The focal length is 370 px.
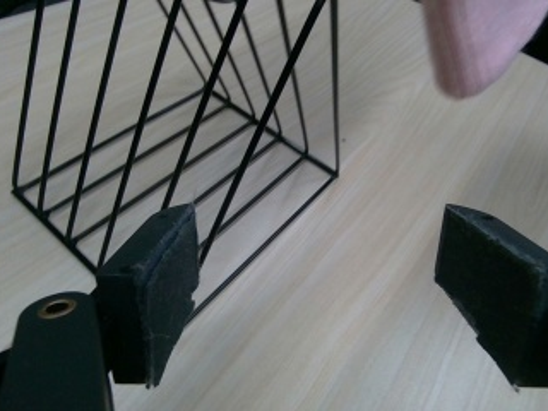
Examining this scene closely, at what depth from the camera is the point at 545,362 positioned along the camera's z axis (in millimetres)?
66

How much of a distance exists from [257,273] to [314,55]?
11.40 inches

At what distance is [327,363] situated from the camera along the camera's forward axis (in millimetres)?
231

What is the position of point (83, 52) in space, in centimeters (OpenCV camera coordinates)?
(-19.5, -15.7, 38.5)

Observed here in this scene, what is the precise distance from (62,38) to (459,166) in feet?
1.403

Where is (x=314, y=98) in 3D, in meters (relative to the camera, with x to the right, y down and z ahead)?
(0.042, -0.112, 0.388)

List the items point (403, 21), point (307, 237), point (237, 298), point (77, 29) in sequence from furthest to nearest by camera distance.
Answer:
point (403, 21) → point (77, 29) → point (307, 237) → point (237, 298)

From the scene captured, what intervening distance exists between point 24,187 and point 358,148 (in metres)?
0.276

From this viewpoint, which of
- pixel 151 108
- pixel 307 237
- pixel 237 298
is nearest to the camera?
pixel 237 298

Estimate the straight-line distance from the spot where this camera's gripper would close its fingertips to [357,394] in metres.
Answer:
0.157

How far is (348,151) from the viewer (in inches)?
13.65

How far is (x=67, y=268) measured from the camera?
0.245 meters

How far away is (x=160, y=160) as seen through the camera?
1.021 feet

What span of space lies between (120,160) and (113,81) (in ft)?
0.352

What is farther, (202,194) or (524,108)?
(524,108)

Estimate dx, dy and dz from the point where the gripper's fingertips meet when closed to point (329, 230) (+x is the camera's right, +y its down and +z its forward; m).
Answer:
(0.030, 0.012, 0.178)

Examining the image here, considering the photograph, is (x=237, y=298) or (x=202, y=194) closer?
(x=237, y=298)

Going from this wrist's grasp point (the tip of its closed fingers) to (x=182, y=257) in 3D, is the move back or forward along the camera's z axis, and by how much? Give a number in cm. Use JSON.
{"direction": "back", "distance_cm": 2.7}

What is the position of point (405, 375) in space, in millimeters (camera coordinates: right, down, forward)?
(83, 108, 232)

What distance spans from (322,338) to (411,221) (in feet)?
0.424

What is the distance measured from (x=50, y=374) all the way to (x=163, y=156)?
276 mm

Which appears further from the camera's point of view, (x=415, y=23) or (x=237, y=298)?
(x=415, y=23)

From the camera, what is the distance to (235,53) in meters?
0.416

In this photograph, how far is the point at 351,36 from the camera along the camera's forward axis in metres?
0.475

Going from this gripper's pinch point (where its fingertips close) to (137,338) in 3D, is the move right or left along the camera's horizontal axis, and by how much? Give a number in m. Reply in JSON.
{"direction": "left", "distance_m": 0.038}

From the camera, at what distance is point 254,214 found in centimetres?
29.0

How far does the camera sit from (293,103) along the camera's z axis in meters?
0.378
